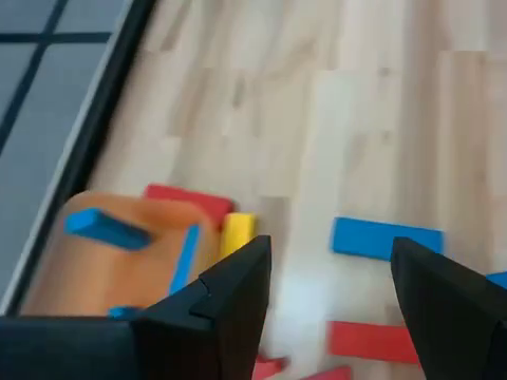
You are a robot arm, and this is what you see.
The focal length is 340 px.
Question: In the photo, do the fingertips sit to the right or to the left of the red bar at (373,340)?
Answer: left

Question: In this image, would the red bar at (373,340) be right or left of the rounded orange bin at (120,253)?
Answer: right

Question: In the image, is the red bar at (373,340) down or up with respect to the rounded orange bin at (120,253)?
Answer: down

